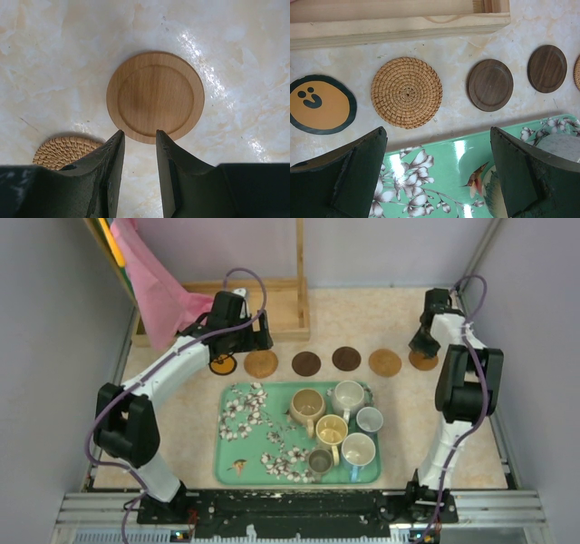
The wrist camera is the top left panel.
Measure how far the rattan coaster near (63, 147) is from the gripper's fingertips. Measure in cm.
9 centimeters
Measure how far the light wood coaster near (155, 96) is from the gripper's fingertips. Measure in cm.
4 centimeters
